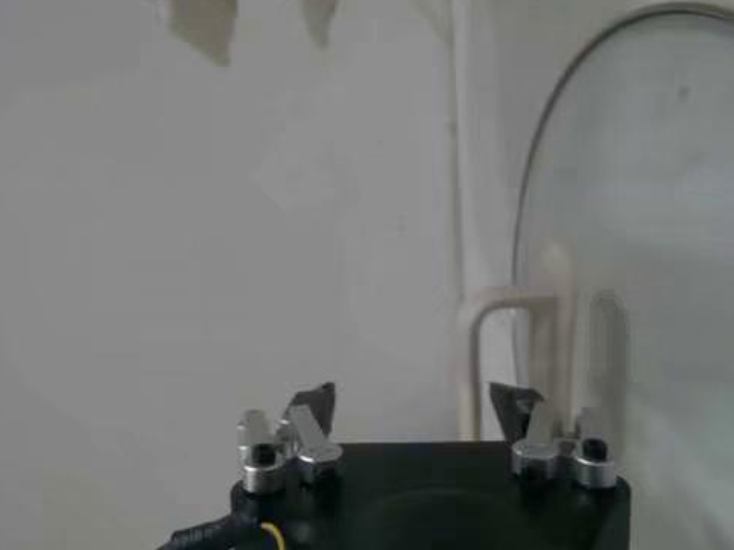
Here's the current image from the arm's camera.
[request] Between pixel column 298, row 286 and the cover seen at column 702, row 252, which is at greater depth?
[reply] Pixel column 298, row 286
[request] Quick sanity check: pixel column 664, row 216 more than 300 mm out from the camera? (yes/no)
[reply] No
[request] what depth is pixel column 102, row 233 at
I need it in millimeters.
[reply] 577 mm
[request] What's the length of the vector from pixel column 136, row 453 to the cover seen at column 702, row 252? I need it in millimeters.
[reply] 659 mm
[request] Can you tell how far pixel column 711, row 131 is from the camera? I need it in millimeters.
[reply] 148 mm
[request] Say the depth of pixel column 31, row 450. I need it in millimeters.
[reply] 622 mm
